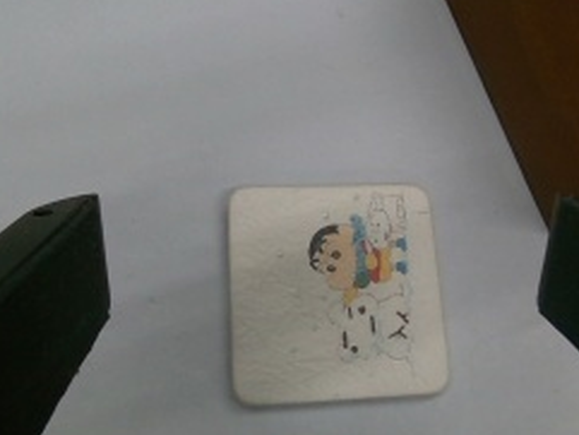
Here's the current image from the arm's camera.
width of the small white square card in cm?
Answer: 5.7 centimetres
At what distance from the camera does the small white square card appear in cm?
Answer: 14.2 centimetres
